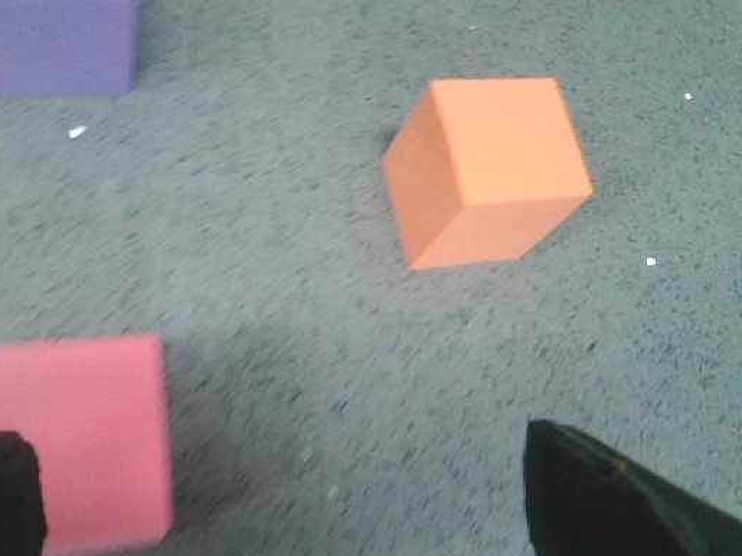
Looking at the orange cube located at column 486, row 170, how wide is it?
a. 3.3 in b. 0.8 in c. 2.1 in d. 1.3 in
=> a
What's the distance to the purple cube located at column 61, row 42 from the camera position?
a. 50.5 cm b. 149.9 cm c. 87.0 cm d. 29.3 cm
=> d
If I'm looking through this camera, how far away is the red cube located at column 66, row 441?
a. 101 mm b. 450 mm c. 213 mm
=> c
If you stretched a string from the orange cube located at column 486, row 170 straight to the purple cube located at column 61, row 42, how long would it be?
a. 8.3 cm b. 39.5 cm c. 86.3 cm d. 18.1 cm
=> d
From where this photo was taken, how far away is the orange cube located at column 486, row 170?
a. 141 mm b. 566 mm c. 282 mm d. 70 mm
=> c
